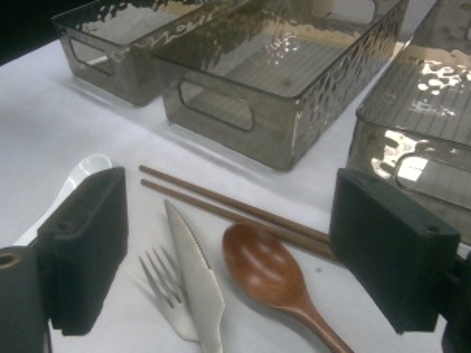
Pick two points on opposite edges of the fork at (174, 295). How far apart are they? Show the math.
Real size ≈ 1.8 cm
Edges: (158, 302), (184, 292)
Apparent size = sqrt((184 - 158)^2 + (302 - 292)^2) = 28 px
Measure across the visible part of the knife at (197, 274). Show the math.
Real size ≈ 1.9 cm
Edges: (183, 279), (211, 271)
Apparent size = sqrt((211 - 183)^2 + (279 - 271)^2) = 29 px
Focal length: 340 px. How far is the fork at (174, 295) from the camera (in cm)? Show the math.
Depth = focal length * real size / apparent size = 340 * 1.8 / 28 = 21.9 cm
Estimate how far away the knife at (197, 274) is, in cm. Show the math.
Depth = focal length * real size / apparent size = 340 * 1.9 / 29 = 22.3 cm
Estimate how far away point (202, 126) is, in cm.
33.1
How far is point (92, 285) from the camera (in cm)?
7.1
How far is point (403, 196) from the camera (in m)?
0.082
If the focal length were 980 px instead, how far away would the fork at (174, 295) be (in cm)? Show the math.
Depth = focal length * real size / apparent size = 980 * 1.8 / 28 = 63.0 cm
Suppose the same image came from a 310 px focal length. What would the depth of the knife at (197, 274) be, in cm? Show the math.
Depth = focal length * real size / apparent size = 310 * 1.9 / 29 = 20.3 cm
